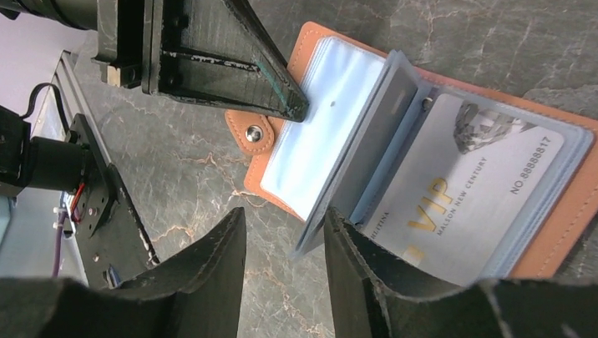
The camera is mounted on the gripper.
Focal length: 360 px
1. I need to know which of point (x=145, y=259) and point (x=495, y=254) is farther from the camera. Tell me briefly.
Between point (x=145, y=259) and point (x=495, y=254), the one lying at greater depth is point (x=145, y=259).
2. Is point (x=542, y=70) set back farther from the camera than point (x=76, y=143)?
no
3. Which of point (x=288, y=243) and point (x=188, y=233) is at the front, depth-wise? Tell me briefly.
Measured from the camera, the closer of point (x=288, y=243) and point (x=188, y=233) is point (x=288, y=243).
4. what is distance of point (x=356, y=215) to the camera
(in centimeters) Tell me briefly.
Looking through the camera, point (x=356, y=215) is about 17.3 cm away.
5. From point (x=495, y=254), how far is point (x=76, y=143)? (in centimeters) Tell me briefly.
The distance from point (x=495, y=254) to point (x=76, y=143) is 51.9 cm.
